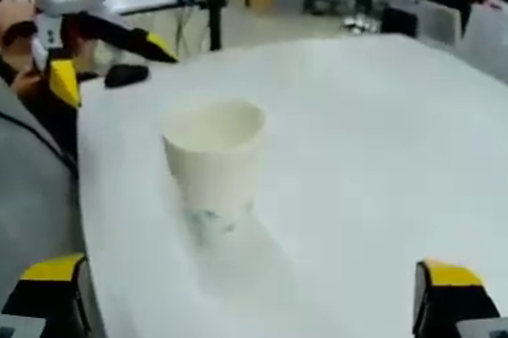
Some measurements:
The overall length of the cup works out to 0.090m.
Measured across, the cup comes to 0.060m.
